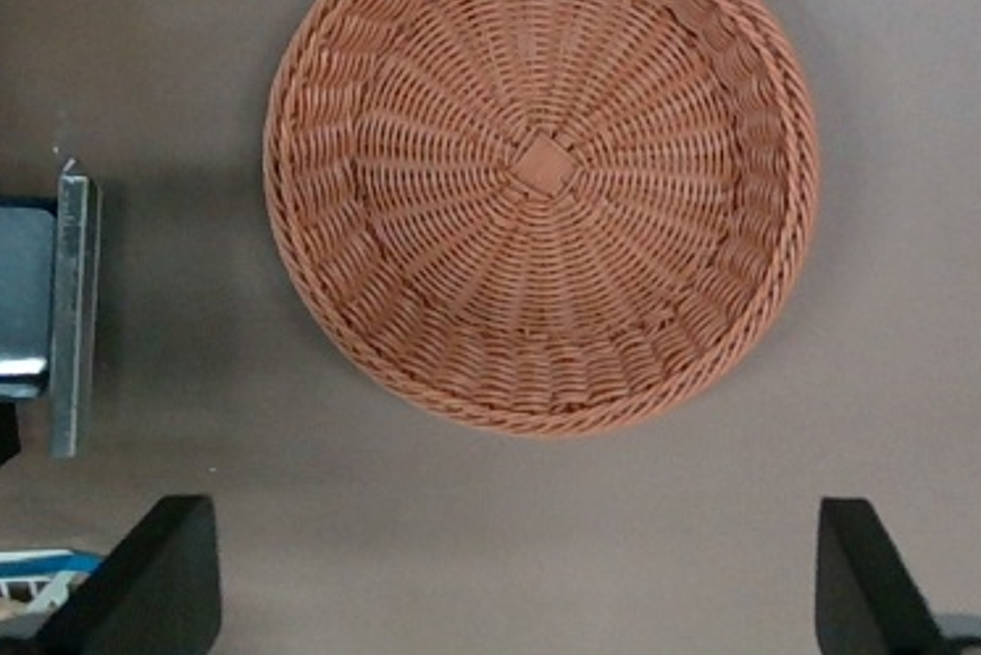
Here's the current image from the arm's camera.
Operator: hand lined up w/ the basket at (543, 164) to within 3 cm? Return a boolean.
Robot: True
Operator: Would moving the gripper 20 cm in its pointing direction leave it still before the basket at (543, 164)? Return a boolean.
Robot: True
